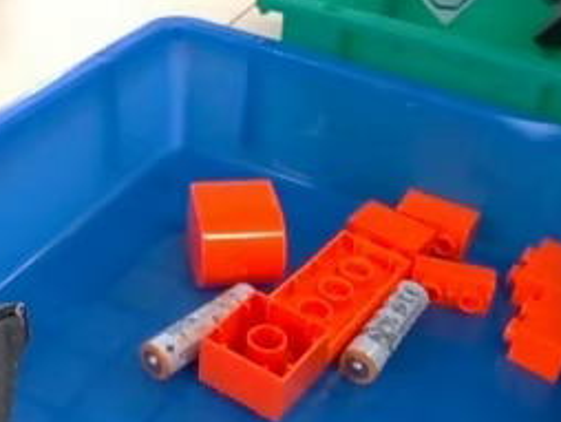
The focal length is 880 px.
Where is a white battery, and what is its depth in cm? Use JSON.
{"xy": [175, 343], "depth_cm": 26.8}
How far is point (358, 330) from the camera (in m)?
0.29
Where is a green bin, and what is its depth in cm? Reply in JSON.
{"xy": [548, 82], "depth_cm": 32.7}
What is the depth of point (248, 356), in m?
0.26
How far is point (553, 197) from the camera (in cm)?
32.8
